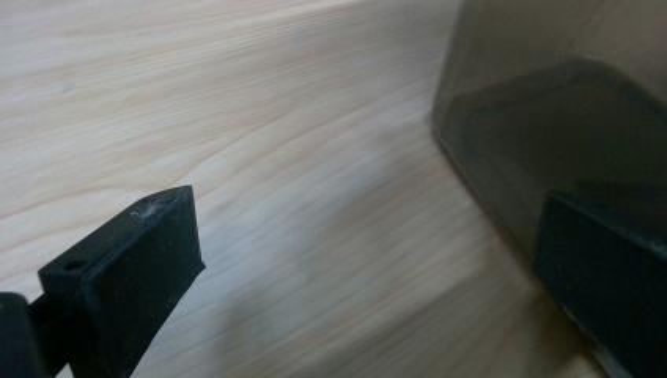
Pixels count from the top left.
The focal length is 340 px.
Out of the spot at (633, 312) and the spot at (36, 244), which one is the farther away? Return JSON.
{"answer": "spot at (36, 244)"}
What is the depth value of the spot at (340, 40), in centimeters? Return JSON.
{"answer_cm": 18.3}
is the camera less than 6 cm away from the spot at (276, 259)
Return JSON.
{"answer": false}
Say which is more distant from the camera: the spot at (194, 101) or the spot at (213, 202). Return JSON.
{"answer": "spot at (194, 101)"}
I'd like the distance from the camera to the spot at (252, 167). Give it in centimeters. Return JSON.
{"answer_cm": 14.0}
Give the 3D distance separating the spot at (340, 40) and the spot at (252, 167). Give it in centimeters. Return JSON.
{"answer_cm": 9.1}
